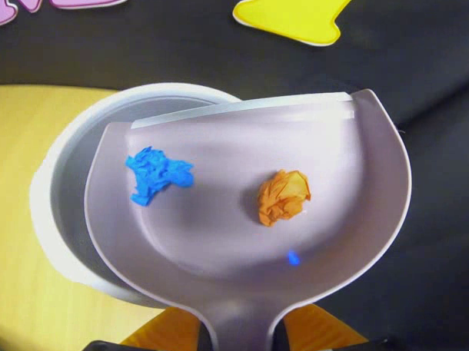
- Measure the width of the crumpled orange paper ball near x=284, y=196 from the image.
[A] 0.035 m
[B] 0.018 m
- A
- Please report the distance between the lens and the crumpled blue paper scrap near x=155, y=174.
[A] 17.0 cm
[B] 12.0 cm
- A
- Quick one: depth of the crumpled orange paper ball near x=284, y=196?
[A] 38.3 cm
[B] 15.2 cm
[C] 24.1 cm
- B
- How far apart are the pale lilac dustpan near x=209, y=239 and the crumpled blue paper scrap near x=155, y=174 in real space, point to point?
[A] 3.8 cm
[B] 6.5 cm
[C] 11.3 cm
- B
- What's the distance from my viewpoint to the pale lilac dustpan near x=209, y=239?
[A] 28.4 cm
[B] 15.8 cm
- B
